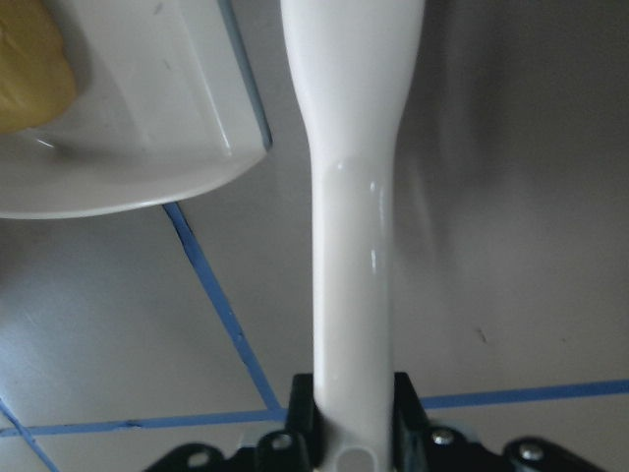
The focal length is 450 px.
Give the depth of the surface at column 73, row 267 relative to the camera.
(A) 45.6 cm
(B) 27.8 cm
B
Judge whether the surface at column 602, row 80 lies more than 9 cm away from the camera.
(A) No
(B) Yes
B
Does the surface at column 166, row 285 appear closer to the camera than the surface at column 397, row 73 in this picture?
(A) Yes
(B) No
B
How far does the camera sit from the surface at column 546, row 369?
(A) 12.0 cm
(B) 3.1 cm
(C) 23.7 cm
(D) 6.1 cm
C
Are the camera and the surface at column 237, row 412 separated by more than 20 cm?
(A) Yes
(B) No
A
